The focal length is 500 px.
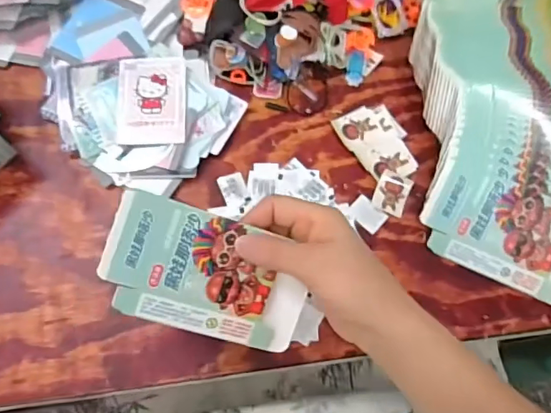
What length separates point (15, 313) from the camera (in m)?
0.430

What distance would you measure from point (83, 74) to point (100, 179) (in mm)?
104

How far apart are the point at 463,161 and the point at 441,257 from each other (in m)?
0.088

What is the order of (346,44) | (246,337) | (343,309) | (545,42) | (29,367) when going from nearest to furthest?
(343,309) → (246,337) → (29,367) → (545,42) → (346,44)

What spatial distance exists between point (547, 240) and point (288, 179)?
230 millimetres

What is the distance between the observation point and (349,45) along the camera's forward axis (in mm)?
512

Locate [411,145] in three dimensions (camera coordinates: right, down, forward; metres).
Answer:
(0.131, -0.059, 0.490)

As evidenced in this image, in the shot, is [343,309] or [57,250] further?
[57,250]

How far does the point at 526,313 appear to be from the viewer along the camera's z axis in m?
0.442

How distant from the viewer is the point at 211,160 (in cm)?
47.3

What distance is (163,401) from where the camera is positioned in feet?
1.585

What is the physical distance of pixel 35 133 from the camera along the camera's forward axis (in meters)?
0.480

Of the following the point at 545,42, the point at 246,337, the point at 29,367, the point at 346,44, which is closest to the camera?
the point at 246,337

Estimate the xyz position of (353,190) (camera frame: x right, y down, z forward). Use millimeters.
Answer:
(73, -15, 471)

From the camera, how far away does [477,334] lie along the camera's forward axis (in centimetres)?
43.1

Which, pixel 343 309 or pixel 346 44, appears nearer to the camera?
pixel 343 309

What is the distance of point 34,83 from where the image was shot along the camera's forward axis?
0.497 metres

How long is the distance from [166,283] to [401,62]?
0.331 meters

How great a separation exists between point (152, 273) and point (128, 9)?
302mm

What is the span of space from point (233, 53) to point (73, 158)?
18.2cm

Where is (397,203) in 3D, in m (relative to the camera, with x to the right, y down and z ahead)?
(0.112, -0.003, 0.466)

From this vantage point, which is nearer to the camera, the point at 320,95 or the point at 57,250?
the point at 57,250

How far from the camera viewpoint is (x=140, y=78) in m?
0.474
